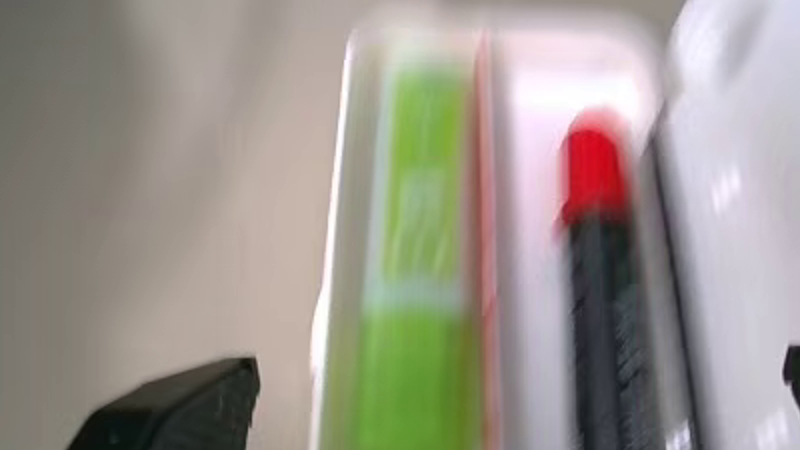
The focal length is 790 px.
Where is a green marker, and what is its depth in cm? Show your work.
Position in the image: (421, 371)
Opposite edges: (367, 270), (465, 270)
Apparent size = 465 - 367 = 98 px
Actual size ≈ 2.2 cm
Depth = focal length * actual size / apparent size = 790 * 2.2 / 98 = 17.7 cm
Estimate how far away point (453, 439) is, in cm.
16.1
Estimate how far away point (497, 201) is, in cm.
20.6
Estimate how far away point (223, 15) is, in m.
0.235
